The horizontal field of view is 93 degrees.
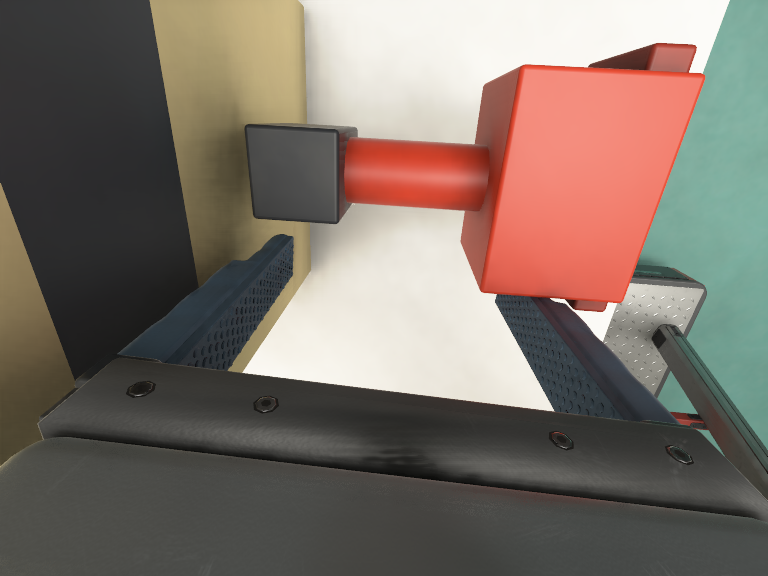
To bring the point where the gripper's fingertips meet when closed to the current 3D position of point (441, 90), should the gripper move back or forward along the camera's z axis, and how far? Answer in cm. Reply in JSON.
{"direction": "forward", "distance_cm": 8.9}

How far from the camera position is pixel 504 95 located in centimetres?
14.8

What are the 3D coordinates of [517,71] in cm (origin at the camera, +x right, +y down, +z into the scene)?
(4.8, -7.8, 13.1)

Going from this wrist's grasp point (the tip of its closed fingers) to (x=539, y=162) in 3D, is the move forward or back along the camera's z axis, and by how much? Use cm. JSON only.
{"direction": "back", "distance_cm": 6.8}

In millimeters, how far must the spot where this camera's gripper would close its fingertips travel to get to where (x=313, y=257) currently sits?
178

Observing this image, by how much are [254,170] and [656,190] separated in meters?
0.163

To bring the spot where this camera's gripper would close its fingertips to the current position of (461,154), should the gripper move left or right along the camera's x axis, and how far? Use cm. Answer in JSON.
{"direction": "right", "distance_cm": 2.8}

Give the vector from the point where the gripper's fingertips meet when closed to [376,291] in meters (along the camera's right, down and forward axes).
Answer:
(-0.015, 0.014, 0.169)

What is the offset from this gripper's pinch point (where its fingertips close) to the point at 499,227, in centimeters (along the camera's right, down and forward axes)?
(4.1, -1.5, -5.6)

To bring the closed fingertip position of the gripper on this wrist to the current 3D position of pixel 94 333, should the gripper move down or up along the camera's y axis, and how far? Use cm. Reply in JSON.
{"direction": "down", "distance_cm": 2.4}

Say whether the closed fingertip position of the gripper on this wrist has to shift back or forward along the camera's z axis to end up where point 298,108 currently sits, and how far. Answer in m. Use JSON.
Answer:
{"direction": "forward", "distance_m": 0.077}

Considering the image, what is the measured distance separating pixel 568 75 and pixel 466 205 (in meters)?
0.064

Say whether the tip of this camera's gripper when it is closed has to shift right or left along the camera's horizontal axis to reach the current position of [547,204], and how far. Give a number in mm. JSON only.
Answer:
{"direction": "right", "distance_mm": 58}

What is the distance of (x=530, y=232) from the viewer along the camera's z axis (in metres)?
0.152

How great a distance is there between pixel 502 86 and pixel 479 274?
8.0 centimetres

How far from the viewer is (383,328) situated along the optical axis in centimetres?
39.5

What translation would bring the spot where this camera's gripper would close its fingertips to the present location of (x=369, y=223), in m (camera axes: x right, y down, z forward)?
(-0.021, -0.051, 0.139)

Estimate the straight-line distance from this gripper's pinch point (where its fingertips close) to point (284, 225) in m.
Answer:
0.113

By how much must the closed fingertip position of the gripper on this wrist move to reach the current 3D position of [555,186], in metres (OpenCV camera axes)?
(0.060, -0.030, -0.064)

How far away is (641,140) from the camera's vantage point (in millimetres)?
135
